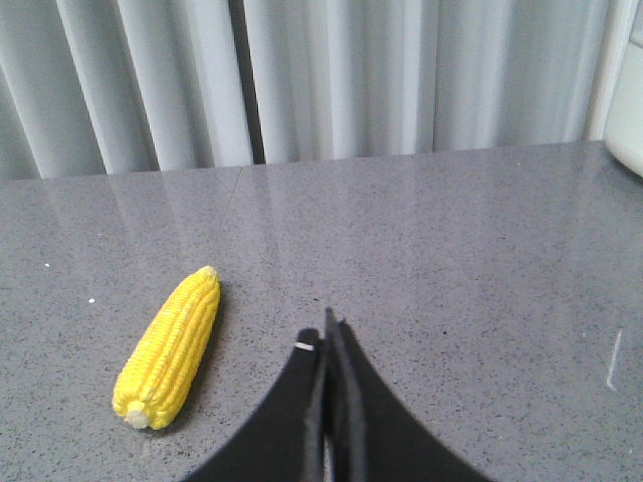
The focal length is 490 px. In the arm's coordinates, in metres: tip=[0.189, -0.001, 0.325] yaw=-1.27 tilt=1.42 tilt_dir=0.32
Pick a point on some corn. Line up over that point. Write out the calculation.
Corn: at (172, 346)
Where the gripper would land: below the image
Offset right in the image: about -0.135 m
Offset up in the image: about 0.200 m
Image right, in the arm's axes = (cos(yaw), sin(yaw)) = (cos(-1.27), sin(-1.27)) = (0.296, -0.955)
Image up, in the arm's axes = (-sin(yaw), cos(yaw)) = (0.955, 0.296)
Move = offset right * image right + offset up * image up = -0.135 * (0.296, -0.955) + 0.200 * (0.955, 0.296) = (0.151, 0.188) m
New position = tip + move = (0.189, -0.001) + (0.151, 0.188) = (0.340, 0.187) m
Distance to move = sqrt(0.151^2 + 0.188^2) = 0.241 m
Lined up to begin with (within 0.02 m)? 0.241 >= 0.02, so no
